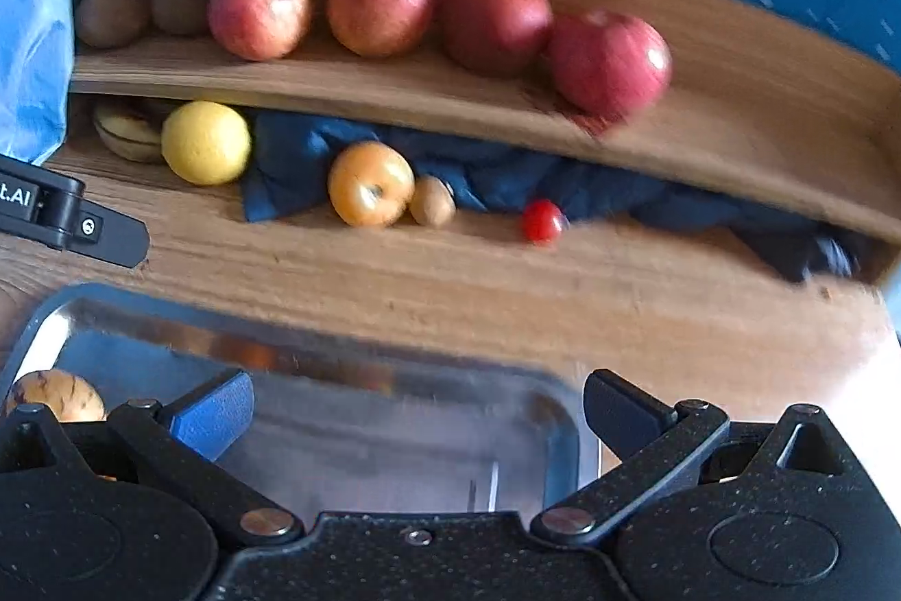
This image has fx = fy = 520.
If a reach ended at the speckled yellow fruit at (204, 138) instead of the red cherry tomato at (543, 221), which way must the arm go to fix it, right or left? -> right
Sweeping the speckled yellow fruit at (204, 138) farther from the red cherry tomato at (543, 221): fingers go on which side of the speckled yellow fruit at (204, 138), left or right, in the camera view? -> right
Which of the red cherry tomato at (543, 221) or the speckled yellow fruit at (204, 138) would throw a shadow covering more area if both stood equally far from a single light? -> the speckled yellow fruit
